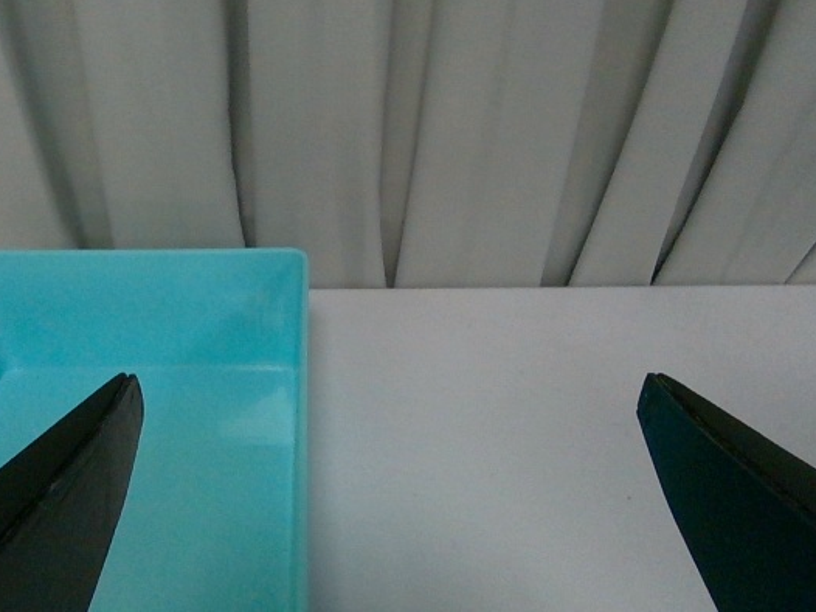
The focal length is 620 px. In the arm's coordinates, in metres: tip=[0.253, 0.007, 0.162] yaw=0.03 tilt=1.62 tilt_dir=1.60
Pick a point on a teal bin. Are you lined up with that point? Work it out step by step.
Teal bin: at (13, 336)
Going straight down, the gripper lands: below the image
Offset right in the image ≈ -0.231 m
Offset up in the image ≈ 0.294 m
Image right, in the arm's axes = (cos(yaw), sin(yaw)) = (cos(0.03), sin(0.03)) = (1.000, 0.030)
Image up, in the arm's axes = (-sin(yaw), cos(yaw)) = (-0.030, 1.000)
Move = offset right * image right + offset up * image up = -0.231 * (1.000, 0.030) + 0.294 * (-0.030, 1.000) = (-0.240, 0.287) m
New position = tip + move = (0.253, 0.007) + (-0.240, 0.287) = (0.013, 0.294) m
Distance to move = sqrt((-0.240)^2 + 0.287^2) = 0.374 m
Lined up (within 0.02 m)? 0.374 >= 0.02, so no
